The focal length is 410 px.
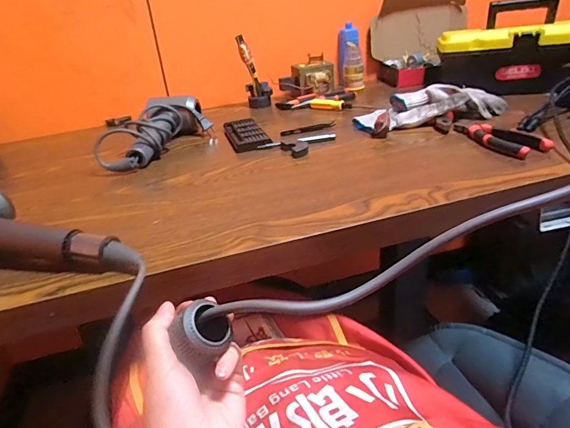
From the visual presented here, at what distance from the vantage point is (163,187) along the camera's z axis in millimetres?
598

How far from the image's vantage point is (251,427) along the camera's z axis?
0.341 metres

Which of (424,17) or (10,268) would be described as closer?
(10,268)

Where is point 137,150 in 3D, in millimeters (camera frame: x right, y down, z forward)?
(-242, -105, 653)

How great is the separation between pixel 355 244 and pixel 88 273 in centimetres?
37.1

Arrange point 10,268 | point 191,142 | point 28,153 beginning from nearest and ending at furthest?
1. point 10,268
2. point 191,142
3. point 28,153

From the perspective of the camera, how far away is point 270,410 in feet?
1.129

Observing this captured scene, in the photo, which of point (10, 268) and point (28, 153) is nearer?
point (10, 268)

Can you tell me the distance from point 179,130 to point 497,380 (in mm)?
652

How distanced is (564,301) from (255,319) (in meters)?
0.867

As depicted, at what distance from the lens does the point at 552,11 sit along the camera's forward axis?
806 millimetres

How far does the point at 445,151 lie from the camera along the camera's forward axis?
620 millimetres

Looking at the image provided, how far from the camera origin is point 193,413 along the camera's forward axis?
0.243 meters

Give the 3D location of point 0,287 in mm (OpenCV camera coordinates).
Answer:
(-293, 75, 409)

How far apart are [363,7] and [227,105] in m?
0.425

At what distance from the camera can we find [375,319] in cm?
107.4

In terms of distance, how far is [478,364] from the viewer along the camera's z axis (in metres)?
0.520

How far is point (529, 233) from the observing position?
1.180 m

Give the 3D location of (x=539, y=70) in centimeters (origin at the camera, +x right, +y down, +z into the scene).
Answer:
(48.8, -27.7, 79.9)

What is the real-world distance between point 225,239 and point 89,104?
2.281ft

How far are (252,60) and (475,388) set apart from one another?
0.747 meters

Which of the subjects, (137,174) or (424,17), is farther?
(424,17)

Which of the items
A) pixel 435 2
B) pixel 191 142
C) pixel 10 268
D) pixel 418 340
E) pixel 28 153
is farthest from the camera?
pixel 435 2
